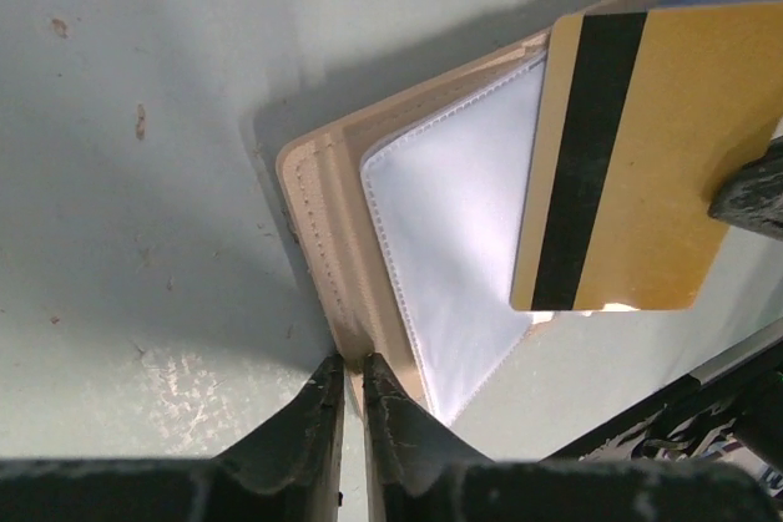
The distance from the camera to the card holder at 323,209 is 11.3 centimetres.
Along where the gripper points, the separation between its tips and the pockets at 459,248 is 1.8 centimetres.
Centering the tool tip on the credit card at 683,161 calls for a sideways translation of 8.2 centimetres to the right.
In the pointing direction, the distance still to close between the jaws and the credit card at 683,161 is 2.8 centimetres.
